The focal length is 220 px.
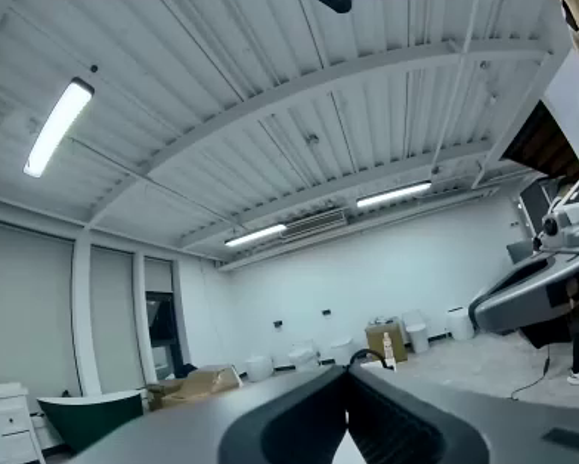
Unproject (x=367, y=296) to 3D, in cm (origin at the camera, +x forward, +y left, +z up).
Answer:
(406.0, -149.9, -126.3)

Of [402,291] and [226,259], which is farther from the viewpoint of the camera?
[226,259]

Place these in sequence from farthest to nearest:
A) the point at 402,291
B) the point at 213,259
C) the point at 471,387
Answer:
the point at 213,259 → the point at 402,291 → the point at 471,387

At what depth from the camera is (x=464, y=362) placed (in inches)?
77.67

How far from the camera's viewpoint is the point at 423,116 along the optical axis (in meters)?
2.170

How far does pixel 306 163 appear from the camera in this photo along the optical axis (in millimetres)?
2853

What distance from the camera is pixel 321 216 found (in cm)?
405.2

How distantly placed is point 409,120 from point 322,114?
104.3 centimetres

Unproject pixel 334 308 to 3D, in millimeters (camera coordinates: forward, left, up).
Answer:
(4259, -877, -1539)

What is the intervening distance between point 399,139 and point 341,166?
84.5cm

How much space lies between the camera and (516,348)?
65.40 inches

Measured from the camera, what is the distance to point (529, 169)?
2727mm

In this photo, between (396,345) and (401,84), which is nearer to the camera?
(401,84)

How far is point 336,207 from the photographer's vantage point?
13.399 feet

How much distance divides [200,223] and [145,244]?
1.093 metres

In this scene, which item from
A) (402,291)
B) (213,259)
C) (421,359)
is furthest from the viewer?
(213,259)

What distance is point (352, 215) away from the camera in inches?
177.78

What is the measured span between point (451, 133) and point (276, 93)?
2344 mm

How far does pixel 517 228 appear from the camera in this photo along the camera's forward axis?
10.262ft

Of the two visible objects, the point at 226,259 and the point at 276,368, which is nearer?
the point at 276,368

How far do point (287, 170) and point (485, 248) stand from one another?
401.2 cm

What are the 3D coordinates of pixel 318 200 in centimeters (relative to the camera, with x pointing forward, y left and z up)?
(333.9, -42.1, 48.2)

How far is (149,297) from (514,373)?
17.378 feet
